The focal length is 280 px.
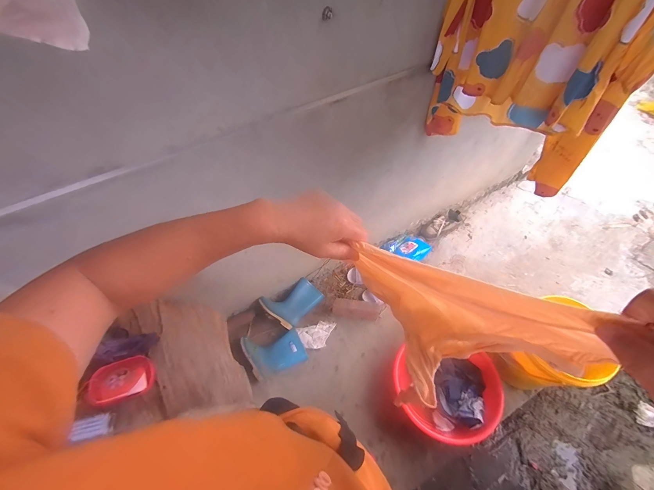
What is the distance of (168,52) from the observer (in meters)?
0.543

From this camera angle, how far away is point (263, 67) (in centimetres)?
63.8

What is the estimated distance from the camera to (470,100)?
851 mm

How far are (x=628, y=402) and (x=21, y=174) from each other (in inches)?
87.82

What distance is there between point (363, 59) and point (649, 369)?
0.812 metres

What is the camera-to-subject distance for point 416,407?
112.2 cm

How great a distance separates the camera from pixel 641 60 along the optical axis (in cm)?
51.8

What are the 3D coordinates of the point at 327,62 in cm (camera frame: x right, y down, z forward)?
(0.0, -46.3, 70.4)

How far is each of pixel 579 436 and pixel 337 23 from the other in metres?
1.786

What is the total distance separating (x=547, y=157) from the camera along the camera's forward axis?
790 mm

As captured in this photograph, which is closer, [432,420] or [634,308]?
[634,308]

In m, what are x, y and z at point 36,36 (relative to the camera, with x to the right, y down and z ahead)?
(-0.265, -0.190, 0.253)

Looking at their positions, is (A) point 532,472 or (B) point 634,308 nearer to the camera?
(B) point 634,308

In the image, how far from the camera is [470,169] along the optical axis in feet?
4.763

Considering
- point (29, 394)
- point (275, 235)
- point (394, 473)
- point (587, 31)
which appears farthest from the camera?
point (394, 473)

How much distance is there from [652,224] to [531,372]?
4.572 feet

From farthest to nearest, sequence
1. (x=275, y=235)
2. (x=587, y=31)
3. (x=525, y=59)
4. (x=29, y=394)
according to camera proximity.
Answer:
1. (x=525, y=59)
2. (x=587, y=31)
3. (x=275, y=235)
4. (x=29, y=394)

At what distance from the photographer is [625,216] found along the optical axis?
1653 mm

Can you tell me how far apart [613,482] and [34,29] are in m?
1.974

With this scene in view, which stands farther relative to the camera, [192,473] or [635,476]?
[635,476]

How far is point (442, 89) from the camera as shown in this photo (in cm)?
84.0

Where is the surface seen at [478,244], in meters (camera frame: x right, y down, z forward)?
(0.875, -0.006, 1.602)

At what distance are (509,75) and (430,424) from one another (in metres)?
1.212
